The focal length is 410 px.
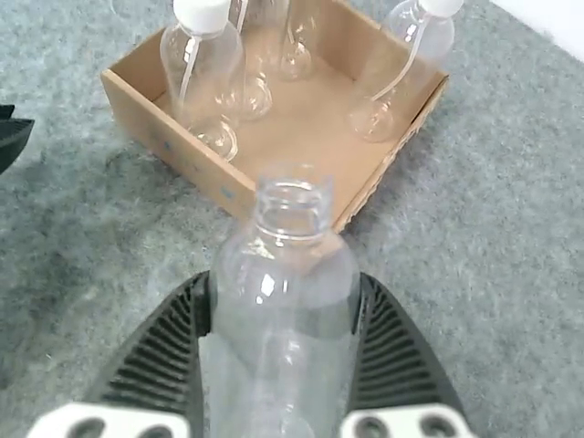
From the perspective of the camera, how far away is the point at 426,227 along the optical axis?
290 millimetres

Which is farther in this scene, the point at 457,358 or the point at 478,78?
the point at 478,78

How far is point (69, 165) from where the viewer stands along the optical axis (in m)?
0.267

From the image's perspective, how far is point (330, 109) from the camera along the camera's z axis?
0.321 m

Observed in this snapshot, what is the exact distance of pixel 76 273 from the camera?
9.39 inches

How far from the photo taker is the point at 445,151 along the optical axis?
1.057ft

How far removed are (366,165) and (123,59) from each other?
0.573 feet

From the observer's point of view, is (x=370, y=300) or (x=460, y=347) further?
(x=460, y=347)

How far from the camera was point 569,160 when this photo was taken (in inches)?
13.44

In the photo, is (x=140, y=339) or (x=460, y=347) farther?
(x=460, y=347)

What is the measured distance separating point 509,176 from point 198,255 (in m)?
0.243

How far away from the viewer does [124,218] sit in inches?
10.12

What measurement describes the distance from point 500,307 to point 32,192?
1.010 ft

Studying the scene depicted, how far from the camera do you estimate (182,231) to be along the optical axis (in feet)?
0.853

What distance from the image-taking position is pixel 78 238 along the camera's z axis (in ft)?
0.812

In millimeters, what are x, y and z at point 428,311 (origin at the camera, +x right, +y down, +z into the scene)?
(82, 59, 263)

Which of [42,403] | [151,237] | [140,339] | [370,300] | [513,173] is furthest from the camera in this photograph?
[513,173]

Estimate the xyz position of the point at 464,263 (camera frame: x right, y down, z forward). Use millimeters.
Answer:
(112, 30, 282)

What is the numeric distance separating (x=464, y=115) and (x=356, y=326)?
0.271 meters

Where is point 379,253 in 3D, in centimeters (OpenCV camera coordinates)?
(5.3, 2.3, 27.5)

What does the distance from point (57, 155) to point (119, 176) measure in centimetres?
4.3

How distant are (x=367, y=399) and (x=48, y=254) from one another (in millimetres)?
223

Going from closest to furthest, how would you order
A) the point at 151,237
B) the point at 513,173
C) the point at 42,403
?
the point at 42,403, the point at 151,237, the point at 513,173
